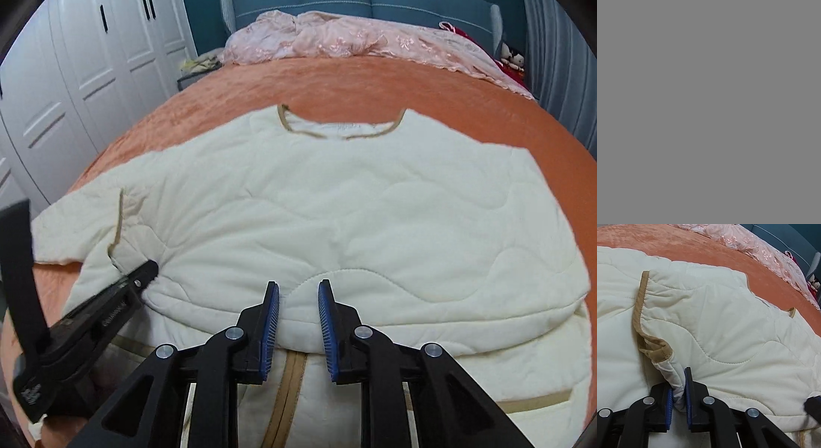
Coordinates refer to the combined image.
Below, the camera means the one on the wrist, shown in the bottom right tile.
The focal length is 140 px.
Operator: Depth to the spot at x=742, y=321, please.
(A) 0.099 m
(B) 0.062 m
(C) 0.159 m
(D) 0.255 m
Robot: (C) 0.159 m
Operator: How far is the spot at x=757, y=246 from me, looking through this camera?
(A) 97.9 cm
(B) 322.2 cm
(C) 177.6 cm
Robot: (A) 97.9 cm
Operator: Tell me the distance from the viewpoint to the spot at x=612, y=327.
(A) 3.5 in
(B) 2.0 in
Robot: (A) 3.5 in
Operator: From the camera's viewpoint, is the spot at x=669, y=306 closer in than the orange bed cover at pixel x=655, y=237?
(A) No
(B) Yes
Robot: (B) Yes
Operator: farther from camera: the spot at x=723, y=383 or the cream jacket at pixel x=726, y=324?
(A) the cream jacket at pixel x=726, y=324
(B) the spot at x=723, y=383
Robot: (A) the cream jacket at pixel x=726, y=324
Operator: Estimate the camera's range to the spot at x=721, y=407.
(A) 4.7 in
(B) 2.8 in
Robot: (B) 2.8 in
